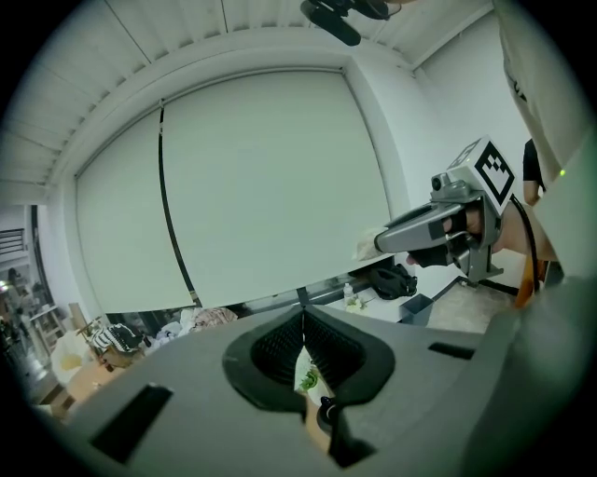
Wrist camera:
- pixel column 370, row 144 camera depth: 102.4cm
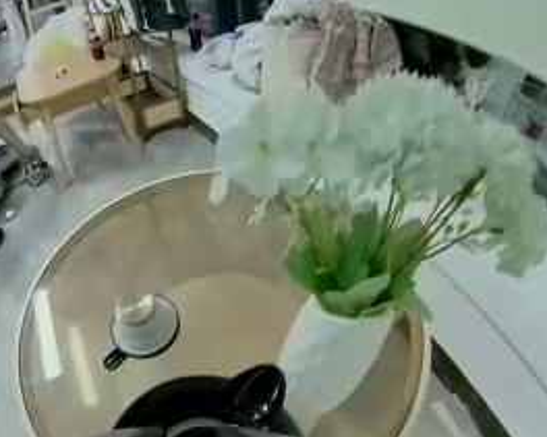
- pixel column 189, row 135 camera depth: 170.2cm
